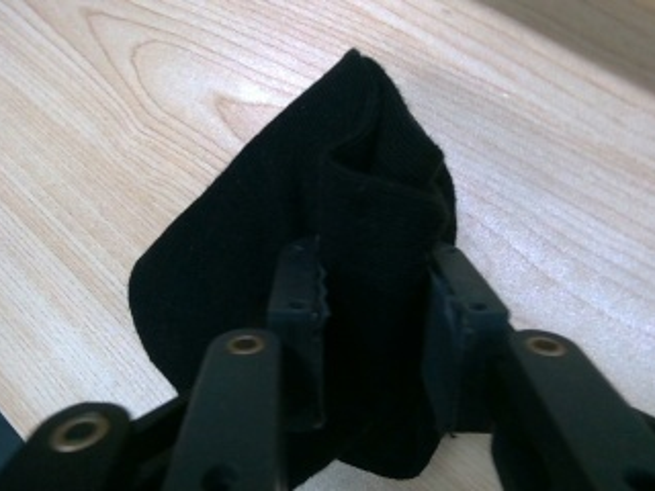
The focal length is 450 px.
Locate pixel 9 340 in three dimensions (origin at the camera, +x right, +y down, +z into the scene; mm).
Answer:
(-111, 33, 154)

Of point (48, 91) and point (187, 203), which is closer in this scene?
point (187, 203)

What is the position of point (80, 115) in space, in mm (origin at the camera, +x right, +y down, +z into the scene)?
(-90, -47, 162)

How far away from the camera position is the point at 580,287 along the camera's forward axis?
11.4 cm

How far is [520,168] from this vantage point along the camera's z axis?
0.398ft

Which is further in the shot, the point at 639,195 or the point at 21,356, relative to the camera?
the point at 21,356

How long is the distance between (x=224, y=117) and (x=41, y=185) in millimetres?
74

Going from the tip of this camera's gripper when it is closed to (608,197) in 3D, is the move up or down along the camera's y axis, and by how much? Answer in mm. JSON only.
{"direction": "up", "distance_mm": 19}

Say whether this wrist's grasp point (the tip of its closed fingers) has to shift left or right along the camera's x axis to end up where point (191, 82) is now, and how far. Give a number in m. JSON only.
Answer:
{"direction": "left", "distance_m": 0.056}

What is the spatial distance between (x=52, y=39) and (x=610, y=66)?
193 mm

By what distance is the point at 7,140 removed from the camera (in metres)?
0.168

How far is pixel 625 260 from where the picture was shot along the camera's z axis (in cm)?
11.2

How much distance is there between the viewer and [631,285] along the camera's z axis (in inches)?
4.36

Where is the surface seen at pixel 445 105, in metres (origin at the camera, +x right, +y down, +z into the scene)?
(0.034, -0.041, 0.129)

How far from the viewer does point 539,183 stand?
12.0 cm

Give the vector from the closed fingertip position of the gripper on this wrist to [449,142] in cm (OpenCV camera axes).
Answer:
(2.6, -3.6, 1.5)

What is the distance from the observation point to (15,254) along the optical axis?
0.159 metres

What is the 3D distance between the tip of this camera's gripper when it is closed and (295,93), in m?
0.065

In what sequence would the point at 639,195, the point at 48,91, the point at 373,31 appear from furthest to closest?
the point at 48,91 → the point at 373,31 → the point at 639,195

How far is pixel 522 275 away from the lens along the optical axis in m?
0.117

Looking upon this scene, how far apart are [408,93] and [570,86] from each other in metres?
0.044

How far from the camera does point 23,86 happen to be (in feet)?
0.560

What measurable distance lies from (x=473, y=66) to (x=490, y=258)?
0.185ft

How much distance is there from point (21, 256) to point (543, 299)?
17.1cm

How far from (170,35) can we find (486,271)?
0.133 metres

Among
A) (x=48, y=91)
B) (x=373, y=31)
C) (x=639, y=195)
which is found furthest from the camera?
(x=48, y=91)

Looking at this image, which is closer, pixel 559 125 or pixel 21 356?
pixel 559 125
